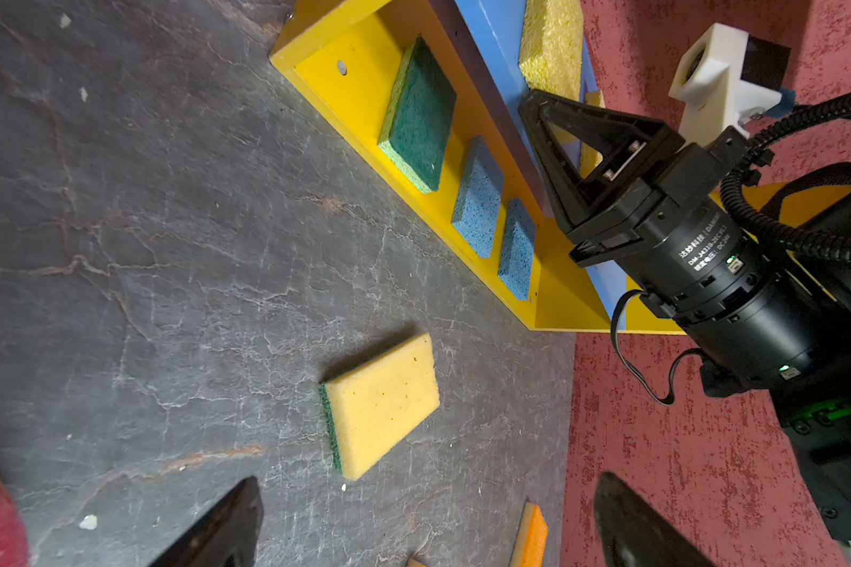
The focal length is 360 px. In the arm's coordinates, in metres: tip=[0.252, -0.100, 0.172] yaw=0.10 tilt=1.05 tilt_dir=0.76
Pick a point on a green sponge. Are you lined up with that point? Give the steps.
Green sponge: pixel (419, 114)
Going straight down, the gripper lands at: (166, 412)
Offset right in the picture ≈ 0.171 m
Offset up in the picture ≈ 0.219 m
Picture right, in the arm's axes = (cos(yaw), sin(yaw)) = (cos(0.10), sin(0.10)) = (0.995, 0.100)
Picture up, in the arm's axes = (-sin(yaw), cos(yaw)) = (-0.100, 0.995)
Move = offset right × picture right + offset up × picture up = 0.171 × (0.995, 0.100) + 0.219 × (-0.100, 0.995) = (0.148, 0.235) m
New position = tip + move = (0.252, -0.100) + (0.148, 0.235) = (0.400, 0.135) m
Length of the move = √(0.148² + 0.235²) = 0.278 m
Lined up (within 0.02 m)? 0.278 ≥ 0.02, so no
